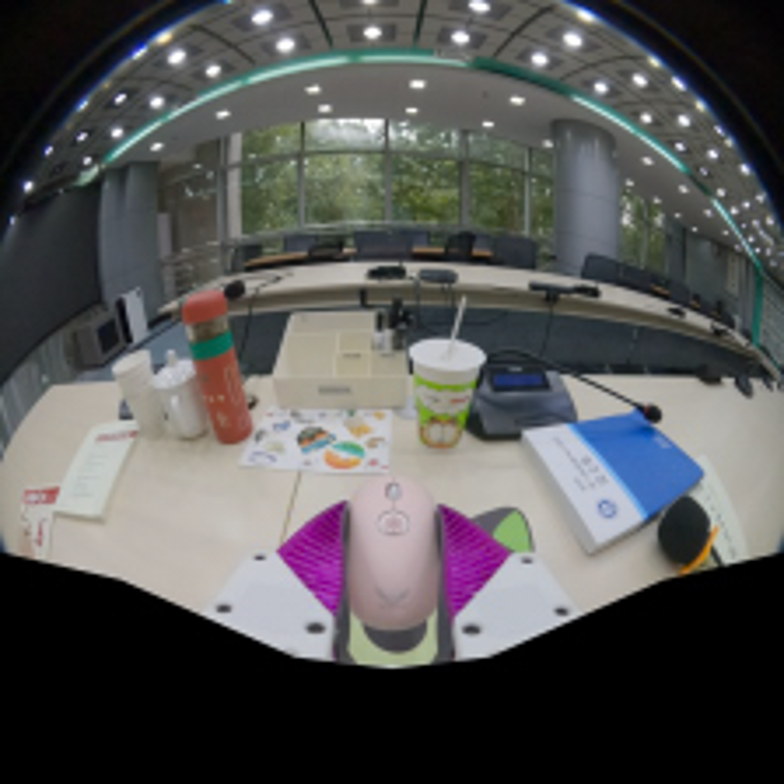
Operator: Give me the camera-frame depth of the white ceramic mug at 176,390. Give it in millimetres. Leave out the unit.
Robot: 358
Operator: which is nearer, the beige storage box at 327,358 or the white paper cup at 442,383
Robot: white paper cup
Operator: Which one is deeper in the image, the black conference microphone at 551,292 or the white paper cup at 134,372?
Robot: black conference microphone
